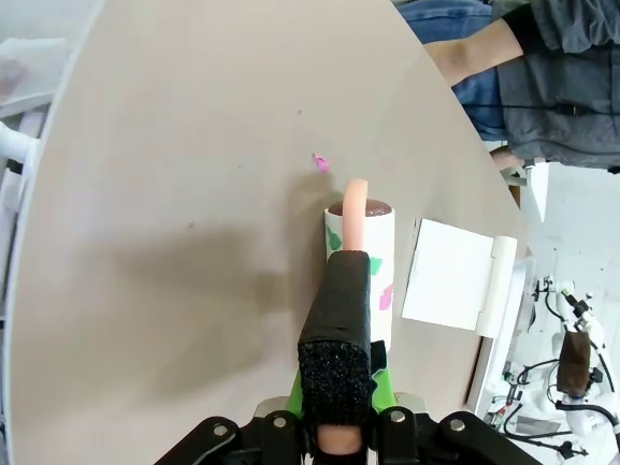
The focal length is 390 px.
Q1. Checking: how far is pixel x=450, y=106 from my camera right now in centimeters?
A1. About 41.8 centimeters.

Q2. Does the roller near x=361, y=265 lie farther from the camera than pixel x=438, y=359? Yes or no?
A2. No.

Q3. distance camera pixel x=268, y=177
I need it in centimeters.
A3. About 21.4 centimeters.

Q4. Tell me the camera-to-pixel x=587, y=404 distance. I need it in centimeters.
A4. About 85.2 centimeters.

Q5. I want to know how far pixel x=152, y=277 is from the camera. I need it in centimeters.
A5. About 16.6 centimeters.

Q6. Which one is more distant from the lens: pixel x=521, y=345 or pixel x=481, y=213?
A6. Pixel x=521, y=345.

